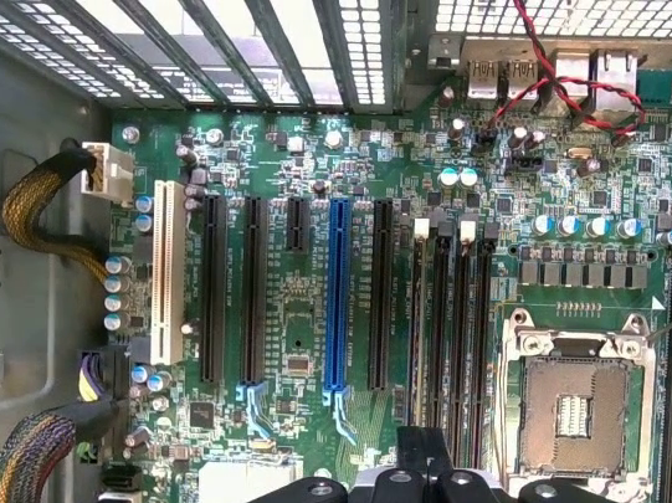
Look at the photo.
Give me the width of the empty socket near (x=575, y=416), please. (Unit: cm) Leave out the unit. 4.8
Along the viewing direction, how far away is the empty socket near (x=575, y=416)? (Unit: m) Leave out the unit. 0.238
